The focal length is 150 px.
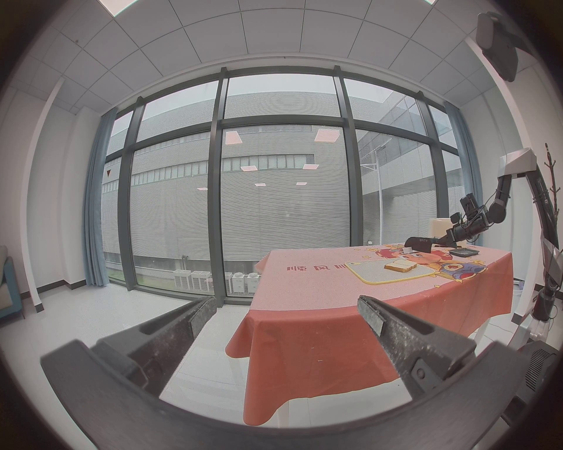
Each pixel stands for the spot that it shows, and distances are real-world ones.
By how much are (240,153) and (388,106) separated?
82.59 inches

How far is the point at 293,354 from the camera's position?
0.723 feet

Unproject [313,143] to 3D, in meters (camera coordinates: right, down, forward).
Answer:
(0.363, -0.879, 1.562)

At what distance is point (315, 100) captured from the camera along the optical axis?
59.41 inches

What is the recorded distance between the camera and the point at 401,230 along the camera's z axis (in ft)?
5.093

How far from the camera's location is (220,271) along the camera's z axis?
59.94 inches

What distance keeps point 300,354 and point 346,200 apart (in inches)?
63.01

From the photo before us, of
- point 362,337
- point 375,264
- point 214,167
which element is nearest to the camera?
point 362,337

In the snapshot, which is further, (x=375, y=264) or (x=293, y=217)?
(x=293, y=217)

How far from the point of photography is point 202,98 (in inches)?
57.68

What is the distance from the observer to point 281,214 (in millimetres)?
1604

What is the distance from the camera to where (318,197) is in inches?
62.63

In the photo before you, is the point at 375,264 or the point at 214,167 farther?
the point at 214,167

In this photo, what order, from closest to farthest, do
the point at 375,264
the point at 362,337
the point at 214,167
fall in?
the point at 362,337
the point at 375,264
the point at 214,167

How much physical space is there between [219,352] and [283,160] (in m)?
1.829

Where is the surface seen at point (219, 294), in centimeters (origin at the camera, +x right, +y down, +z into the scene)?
(-64.8, 75.8, 147.5)

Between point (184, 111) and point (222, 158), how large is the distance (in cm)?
90.1

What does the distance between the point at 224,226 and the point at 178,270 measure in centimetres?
82.7

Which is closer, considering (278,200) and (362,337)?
(362,337)

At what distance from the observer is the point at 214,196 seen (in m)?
1.480

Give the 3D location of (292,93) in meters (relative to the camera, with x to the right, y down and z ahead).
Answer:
(0.142, -1.583, 1.508)

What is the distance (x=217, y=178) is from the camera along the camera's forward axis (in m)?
1.521

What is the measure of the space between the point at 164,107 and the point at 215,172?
1.437 m
